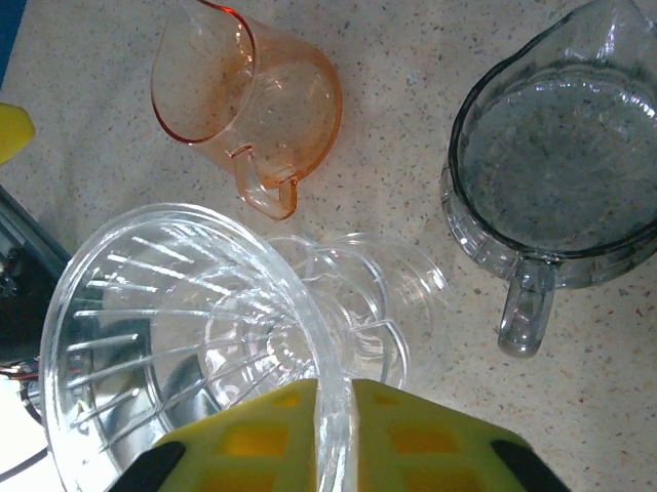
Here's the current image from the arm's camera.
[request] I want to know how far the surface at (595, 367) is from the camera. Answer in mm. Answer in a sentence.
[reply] The range from the camera to the surface at (595, 367) is 209 mm.
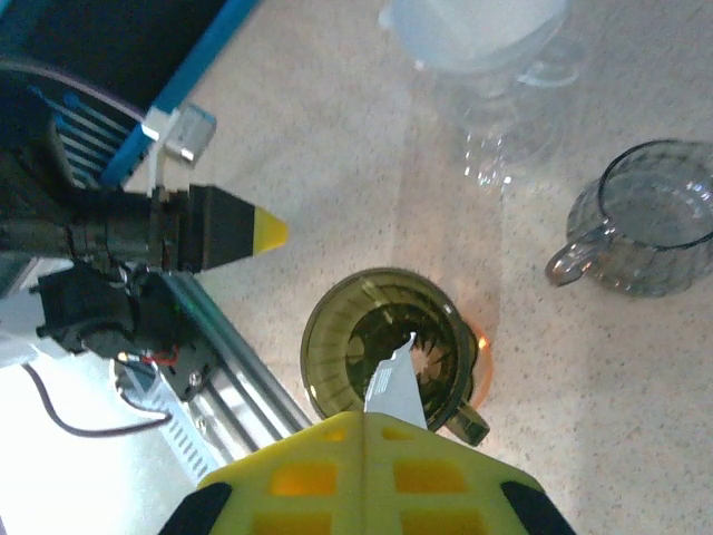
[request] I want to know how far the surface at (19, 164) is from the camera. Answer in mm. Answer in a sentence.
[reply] The range from the camera to the surface at (19, 164) is 252 mm.
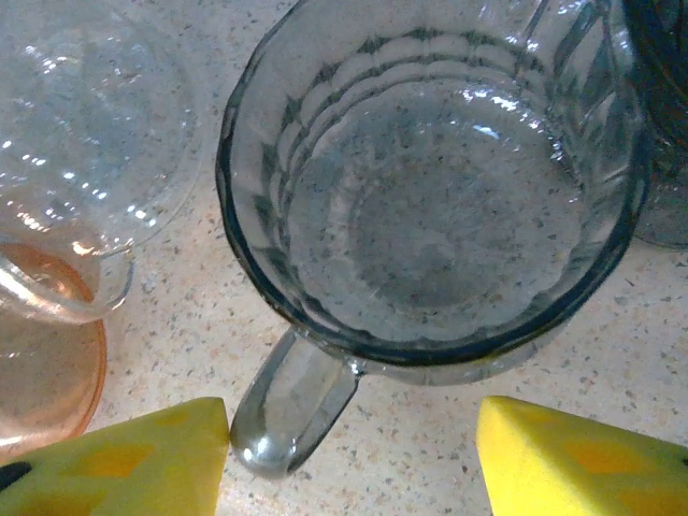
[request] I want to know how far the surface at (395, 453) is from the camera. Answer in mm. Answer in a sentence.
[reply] The range from the camera to the surface at (395, 453) is 161 mm.
